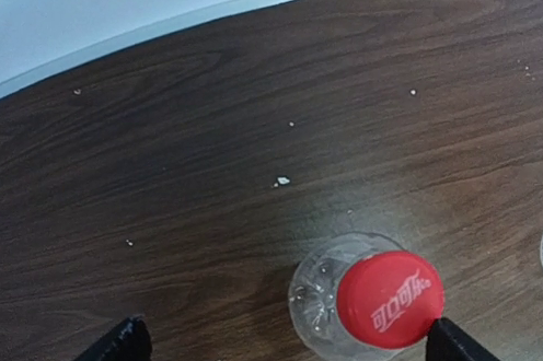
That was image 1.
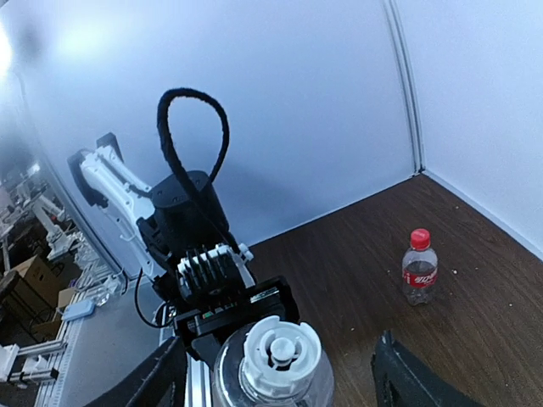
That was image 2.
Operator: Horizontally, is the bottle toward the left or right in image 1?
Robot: right
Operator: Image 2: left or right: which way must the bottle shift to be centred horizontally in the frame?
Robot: left
